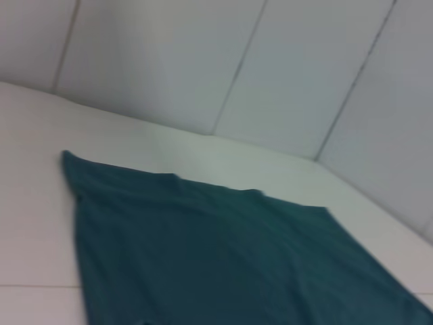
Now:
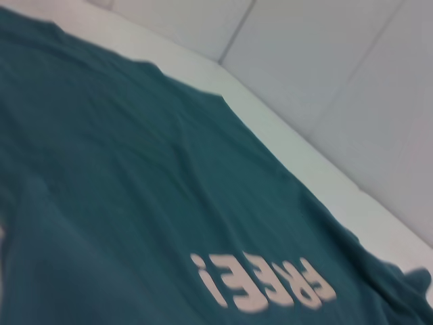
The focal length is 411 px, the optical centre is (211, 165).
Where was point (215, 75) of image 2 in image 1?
[314, 177]
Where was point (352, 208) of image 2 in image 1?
out of view
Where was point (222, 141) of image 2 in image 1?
[337, 269]
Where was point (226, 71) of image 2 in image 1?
[324, 167]
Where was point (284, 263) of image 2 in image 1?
out of view
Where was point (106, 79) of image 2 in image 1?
[221, 223]
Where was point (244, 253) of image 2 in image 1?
out of view
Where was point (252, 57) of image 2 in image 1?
[349, 153]
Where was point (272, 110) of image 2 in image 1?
[378, 205]
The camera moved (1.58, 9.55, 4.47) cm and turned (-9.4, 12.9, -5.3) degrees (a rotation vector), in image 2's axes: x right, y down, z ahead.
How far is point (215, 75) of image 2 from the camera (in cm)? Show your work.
In image 1: (314, 177)
Lens distortion: small
With the camera's turn undone = (314, 177) rotated by (9.4, -12.9, 5.3) degrees = (221, 115)
Parallax in y = 115 - 75 = 40 px
Pixels from centre = 115 - 165 = -50 px
Depth = (focal length × move down - pixels from centre × move ahead) / parallax = (411 × 9.55 - (-50) × 4.47) / 40 = (3925.05 - (-223.5)) / 40 = 4148.55 / 40 = 103.7 cm
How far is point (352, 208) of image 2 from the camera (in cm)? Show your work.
In image 1: out of view, so can't triangulate
Estimated depth ≈ 72.4 cm
